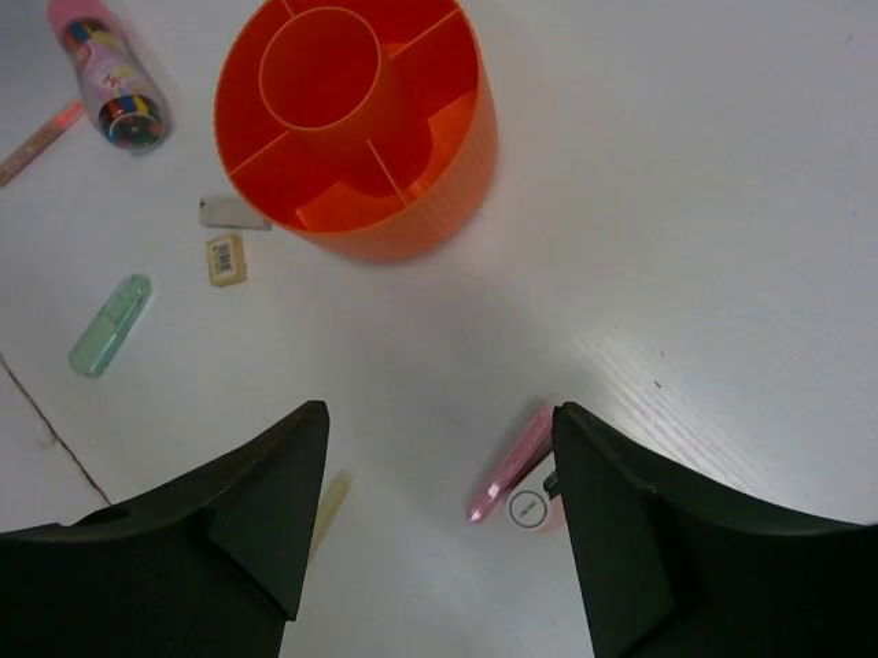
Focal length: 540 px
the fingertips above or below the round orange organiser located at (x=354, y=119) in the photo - Below.
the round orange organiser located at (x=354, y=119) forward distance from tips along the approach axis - 15.9 cm.
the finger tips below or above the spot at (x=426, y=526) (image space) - Above.
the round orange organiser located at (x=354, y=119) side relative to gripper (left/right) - Left.
